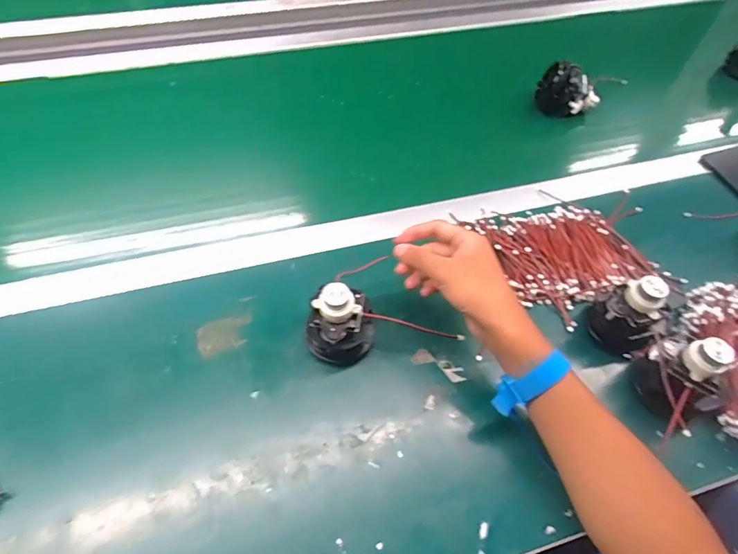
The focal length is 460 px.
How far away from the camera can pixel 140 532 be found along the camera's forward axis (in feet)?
1.231

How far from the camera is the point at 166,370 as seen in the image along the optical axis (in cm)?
45.3

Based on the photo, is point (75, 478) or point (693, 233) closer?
point (75, 478)

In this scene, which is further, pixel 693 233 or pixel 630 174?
pixel 630 174

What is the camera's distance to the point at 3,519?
37.7cm

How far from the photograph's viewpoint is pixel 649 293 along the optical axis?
424 mm

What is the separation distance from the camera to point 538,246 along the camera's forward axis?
0.539m

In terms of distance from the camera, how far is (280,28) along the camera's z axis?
35.42 inches

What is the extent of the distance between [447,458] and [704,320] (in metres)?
0.286

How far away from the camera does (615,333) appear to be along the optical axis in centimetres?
45.7

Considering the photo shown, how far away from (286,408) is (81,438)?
0.189m

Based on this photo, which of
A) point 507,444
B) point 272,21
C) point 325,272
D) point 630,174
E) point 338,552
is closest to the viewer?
point 338,552

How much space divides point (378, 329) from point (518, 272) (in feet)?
0.597

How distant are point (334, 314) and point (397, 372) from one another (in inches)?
3.83

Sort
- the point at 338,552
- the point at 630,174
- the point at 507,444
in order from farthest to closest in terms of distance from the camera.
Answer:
the point at 630,174, the point at 507,444, the point at 338,552

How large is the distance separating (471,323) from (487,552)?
0.188 meters

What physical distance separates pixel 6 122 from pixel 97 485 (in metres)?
0.780

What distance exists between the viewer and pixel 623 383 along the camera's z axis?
0.450 metres

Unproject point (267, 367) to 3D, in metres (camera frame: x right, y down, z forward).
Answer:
(-0.101, 0.090, 0.453)

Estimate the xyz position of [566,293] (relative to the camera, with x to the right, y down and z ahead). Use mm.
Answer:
(221, 19, 508)

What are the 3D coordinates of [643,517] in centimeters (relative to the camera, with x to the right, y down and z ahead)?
(21.5, 18.8, 35.6)

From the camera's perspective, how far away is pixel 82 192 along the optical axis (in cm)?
98.7

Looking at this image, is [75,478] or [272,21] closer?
[75,478]
